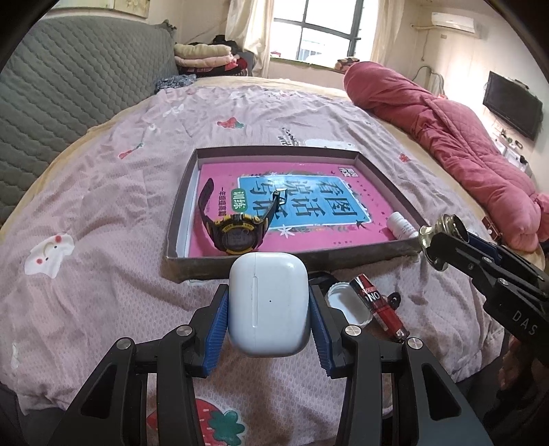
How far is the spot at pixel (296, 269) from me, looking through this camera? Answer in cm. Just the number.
11.3
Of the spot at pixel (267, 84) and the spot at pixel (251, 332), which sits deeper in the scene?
spot at pixel (267, 84)
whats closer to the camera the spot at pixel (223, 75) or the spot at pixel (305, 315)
spot at pixel (305, 315)
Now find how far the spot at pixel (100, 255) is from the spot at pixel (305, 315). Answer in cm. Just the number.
21.4
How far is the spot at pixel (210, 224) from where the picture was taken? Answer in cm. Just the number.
19.2
